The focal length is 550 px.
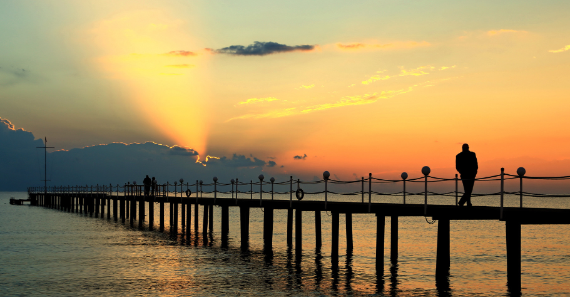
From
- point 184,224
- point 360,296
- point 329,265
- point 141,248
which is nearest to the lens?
point 360,296

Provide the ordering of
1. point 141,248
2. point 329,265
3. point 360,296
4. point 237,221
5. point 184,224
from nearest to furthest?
1. point 360,296
2. point 329,265
3. point 141,248
4. point 184,224
5. point 237,221

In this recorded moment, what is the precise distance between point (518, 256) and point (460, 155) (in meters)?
3.77

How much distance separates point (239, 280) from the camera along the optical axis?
2147 cm

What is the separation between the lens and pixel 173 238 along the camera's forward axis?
3987 cm

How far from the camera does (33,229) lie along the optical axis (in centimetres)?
5091

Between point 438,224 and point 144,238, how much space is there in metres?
25.8

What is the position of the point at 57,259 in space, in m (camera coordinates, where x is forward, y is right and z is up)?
(28.38, -11.76, -5.70)

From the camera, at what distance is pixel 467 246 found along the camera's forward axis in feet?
127

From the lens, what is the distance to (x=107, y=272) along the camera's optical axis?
2343 cm

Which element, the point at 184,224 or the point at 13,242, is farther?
the point at 184,224

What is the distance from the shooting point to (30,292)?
1894 cm

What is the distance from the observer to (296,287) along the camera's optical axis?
66.0ft

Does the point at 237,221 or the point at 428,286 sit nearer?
the point at 428,286

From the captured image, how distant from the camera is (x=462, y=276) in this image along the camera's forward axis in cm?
2401

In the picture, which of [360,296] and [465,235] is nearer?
[360,296]

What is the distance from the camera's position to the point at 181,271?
23734mm

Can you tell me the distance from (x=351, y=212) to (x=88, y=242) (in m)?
20.9

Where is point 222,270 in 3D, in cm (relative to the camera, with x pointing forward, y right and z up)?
(2422, -275, -535)

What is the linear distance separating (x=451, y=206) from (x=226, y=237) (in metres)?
19.6

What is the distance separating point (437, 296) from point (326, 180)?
8.27m

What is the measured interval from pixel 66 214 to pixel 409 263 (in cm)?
6173

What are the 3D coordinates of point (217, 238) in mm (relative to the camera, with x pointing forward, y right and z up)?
(39959, -4900, -6514)
